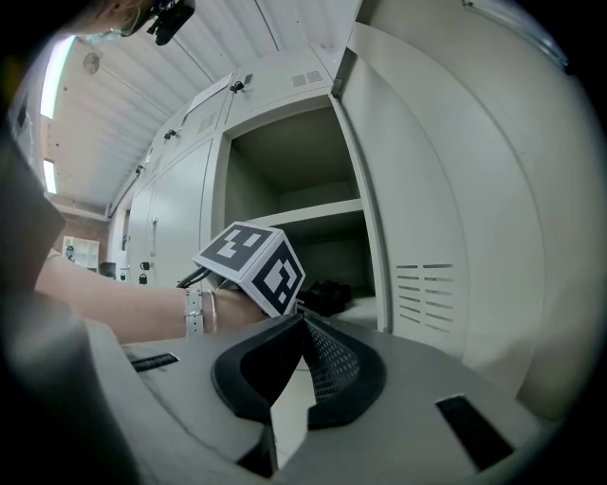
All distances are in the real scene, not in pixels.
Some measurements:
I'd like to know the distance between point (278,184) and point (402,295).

21.4 inches.

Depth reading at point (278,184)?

21.5 inches.

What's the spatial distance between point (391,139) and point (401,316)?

7.5 inches.

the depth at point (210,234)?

8.6 inches.

